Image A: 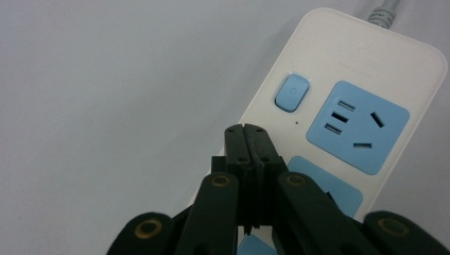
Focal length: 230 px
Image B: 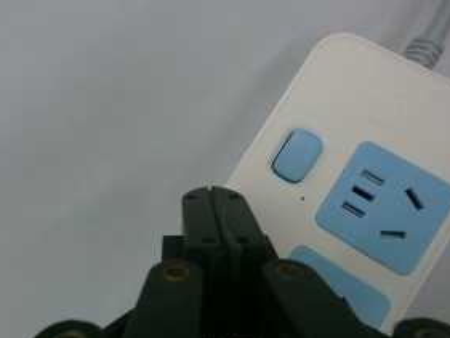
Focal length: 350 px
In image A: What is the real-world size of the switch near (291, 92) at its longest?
1.8 cm
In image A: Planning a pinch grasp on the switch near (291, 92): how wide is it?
1.2 cm
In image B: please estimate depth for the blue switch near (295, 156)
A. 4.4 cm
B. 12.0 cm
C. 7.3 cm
B
